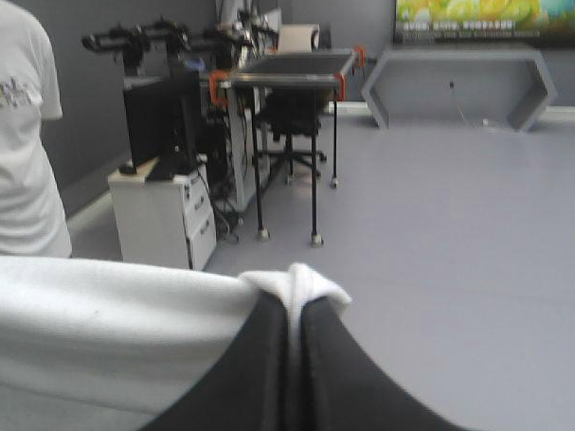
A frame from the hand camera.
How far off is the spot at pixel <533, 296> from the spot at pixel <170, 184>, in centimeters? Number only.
176.3
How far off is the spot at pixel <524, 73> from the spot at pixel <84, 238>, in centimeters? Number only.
393.2
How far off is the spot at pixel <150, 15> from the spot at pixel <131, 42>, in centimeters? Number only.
92.0
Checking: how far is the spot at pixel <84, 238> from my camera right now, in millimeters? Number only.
2765
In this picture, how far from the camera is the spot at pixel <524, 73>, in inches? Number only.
168.0
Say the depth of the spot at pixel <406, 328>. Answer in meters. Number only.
2.056
